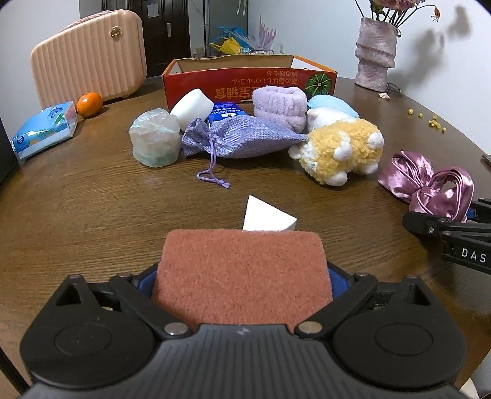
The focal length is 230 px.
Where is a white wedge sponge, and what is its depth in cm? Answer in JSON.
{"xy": [268, 218], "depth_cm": 16.6}
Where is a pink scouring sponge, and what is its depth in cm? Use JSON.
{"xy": [242, 276], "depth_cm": 11.4}
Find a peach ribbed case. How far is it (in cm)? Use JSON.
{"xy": [89, 58], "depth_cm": 35.9}
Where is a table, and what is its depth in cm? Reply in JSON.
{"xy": [91, 214], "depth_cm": 19.4}
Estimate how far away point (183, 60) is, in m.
0.49
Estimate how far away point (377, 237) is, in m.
0.17
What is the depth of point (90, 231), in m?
0.18
